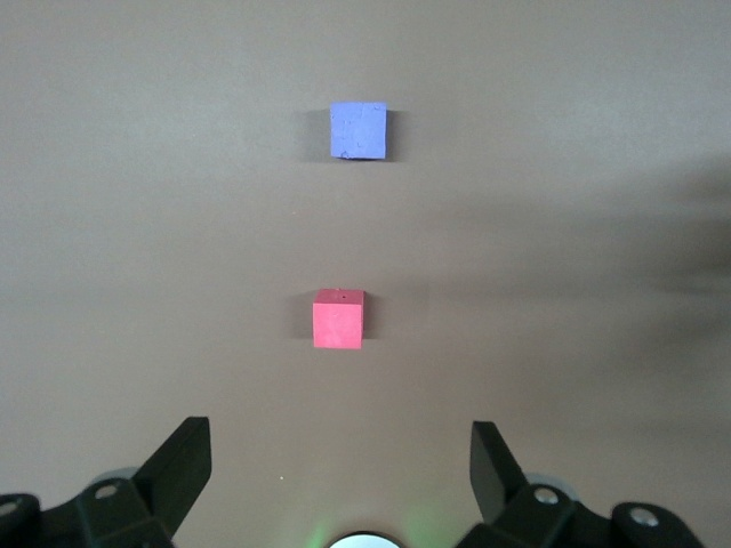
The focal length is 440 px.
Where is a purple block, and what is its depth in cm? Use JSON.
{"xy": [356, 122], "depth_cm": 48.6}
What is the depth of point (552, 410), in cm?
63.5
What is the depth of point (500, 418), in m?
0.640
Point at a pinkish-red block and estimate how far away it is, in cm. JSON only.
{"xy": [336, 307], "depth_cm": 54.1}
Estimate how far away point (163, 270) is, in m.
0.595
